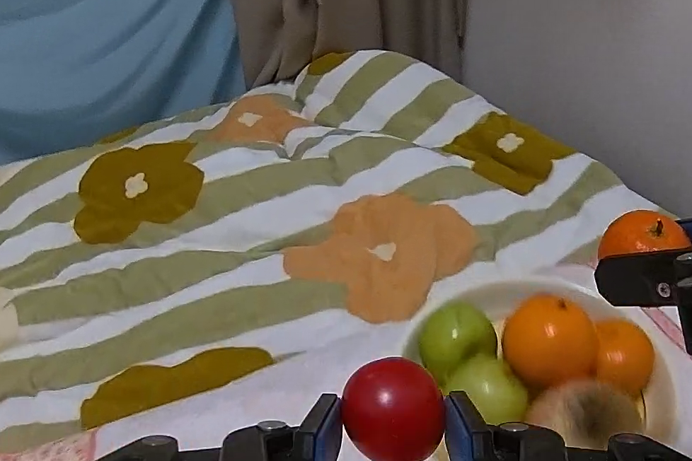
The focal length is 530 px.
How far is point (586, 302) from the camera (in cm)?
39.0
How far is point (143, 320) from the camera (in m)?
0.67
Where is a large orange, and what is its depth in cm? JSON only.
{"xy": [547, 336], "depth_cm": 30.2}
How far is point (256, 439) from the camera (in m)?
0.10
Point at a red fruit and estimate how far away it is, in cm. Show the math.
Location: (390, 403)
Endpoints: (349, 435), (439, 390)
Span in pixels = sqrt((439 - 349)^2 + (435 - 390)^2) = 101 px
True span: about 2.8 cm
Distance from the camera = focal length * true span / span in pixels = 530 * 2.8 / 101 = 14.7 cm
